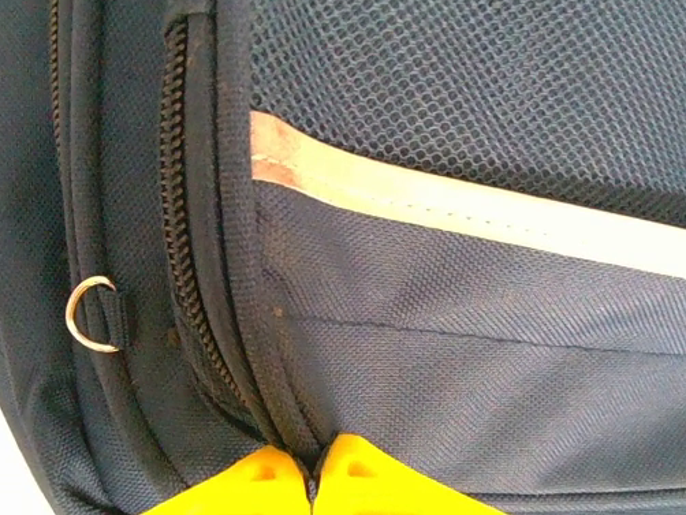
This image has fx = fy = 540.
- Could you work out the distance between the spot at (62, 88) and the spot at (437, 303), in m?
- 0.079 m
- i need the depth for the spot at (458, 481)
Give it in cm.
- 11.9 cm
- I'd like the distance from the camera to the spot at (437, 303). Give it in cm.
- 9.9 cm
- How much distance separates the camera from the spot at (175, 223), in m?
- 0.083 m
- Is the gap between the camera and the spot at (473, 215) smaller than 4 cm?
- No
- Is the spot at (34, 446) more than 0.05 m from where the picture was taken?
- Yes
